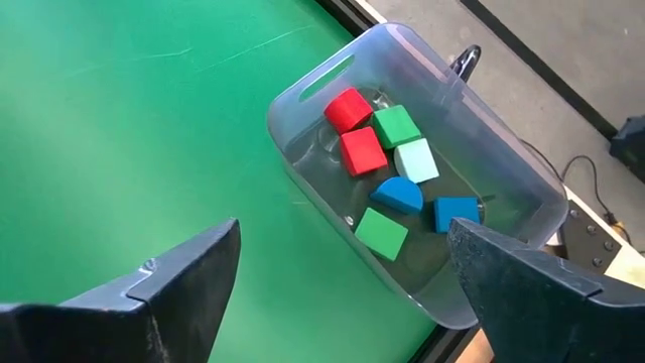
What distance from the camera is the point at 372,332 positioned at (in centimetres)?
28.3

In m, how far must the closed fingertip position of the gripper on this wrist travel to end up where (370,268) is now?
0.197

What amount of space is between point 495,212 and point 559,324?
0.277 m

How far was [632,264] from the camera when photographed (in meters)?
0.303

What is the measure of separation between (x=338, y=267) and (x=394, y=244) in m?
0.055

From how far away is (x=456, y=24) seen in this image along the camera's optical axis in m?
1.441

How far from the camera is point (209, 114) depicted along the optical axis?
0.310 m

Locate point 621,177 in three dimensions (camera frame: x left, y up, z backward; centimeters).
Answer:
(-126.2, 1.3, -136.4)

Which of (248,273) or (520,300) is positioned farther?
(248,273)

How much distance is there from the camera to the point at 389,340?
283 mm

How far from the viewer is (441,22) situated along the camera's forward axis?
1434 millimetres

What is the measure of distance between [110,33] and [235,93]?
135mm

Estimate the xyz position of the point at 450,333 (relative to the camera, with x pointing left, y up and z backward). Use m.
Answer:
(-0.111, -0.131, -0.279)

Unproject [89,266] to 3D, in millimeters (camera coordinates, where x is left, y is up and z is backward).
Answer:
(192, -70, -267)

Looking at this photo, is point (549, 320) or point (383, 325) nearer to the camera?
point (549, 320)

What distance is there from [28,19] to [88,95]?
0.318 ft

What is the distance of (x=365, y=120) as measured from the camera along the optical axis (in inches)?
12.33

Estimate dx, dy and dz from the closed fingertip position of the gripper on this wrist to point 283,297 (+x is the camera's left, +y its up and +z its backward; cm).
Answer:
(4.4, -8.2, -17.1)

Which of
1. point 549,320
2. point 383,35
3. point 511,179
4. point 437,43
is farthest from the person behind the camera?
point 437,43

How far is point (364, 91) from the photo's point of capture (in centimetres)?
33.2

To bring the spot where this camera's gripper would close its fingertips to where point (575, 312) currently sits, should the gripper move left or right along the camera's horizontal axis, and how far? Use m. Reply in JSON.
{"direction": "right", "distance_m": 0.038}

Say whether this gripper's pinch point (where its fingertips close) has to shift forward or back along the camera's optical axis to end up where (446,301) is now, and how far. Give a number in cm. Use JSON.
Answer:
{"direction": "forward", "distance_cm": 14.0}

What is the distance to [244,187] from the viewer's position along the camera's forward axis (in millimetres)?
298

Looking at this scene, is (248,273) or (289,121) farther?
(289,121)

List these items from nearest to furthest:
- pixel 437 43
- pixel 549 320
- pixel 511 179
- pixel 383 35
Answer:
pixel 549 320, pixel 383 35, pixel 511 179, pixel 437 43

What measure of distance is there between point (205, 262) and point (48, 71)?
0.338 m

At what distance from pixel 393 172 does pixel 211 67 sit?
20.6 cm
